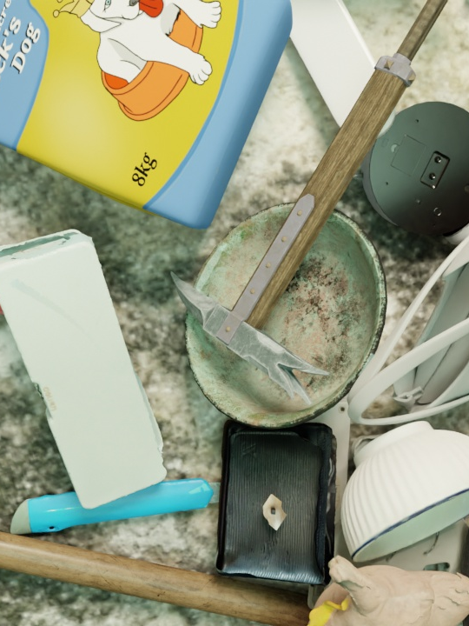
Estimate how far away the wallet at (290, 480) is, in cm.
58.8
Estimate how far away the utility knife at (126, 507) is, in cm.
60.6
